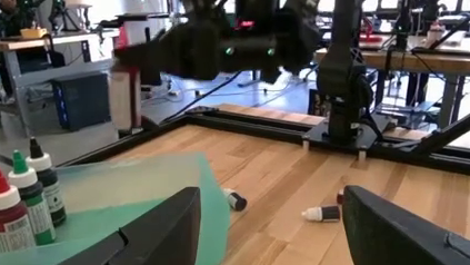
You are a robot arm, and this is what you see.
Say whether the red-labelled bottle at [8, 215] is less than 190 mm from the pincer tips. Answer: no
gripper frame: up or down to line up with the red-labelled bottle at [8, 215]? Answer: down
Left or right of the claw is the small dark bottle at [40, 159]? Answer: left
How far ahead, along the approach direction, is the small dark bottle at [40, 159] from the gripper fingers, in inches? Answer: 12.1 in
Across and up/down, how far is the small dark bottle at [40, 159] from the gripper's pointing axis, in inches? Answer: 10.2 in left, then 4.6 in down
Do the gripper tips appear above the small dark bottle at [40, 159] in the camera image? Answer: no
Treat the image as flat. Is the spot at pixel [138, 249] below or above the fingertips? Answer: below
